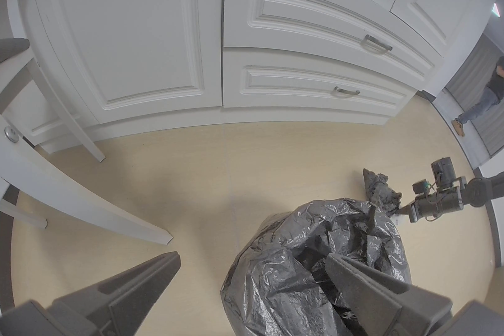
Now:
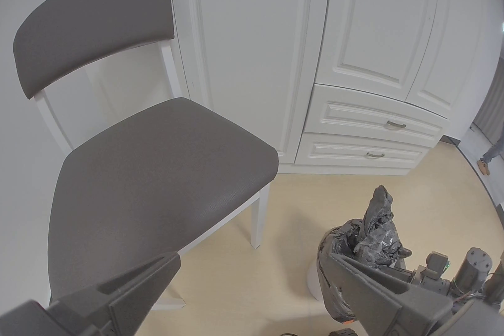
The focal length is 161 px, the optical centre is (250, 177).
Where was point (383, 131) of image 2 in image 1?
[359, 53]
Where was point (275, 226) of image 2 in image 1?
[196, 206]
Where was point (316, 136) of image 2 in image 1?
[248, 54]
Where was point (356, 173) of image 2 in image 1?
[321, 119]
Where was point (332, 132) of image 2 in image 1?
[274, 46]
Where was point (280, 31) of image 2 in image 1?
out of view
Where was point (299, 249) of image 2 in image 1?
[234, 239]
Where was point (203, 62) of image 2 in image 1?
out of view
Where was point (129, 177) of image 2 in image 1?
out of view
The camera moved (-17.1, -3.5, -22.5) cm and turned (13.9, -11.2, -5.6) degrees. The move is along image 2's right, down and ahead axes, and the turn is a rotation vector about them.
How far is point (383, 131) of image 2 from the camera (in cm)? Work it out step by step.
Same point in image 1: (359, 53)
Lens distortion: too large to triangulate
Estimated depth ~ 53.8 cm
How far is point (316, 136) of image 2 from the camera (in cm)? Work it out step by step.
Same point in image 1: (248, 54)
Lens distortion: too large to triangulate
Estimated depth ~ 59.5 cm
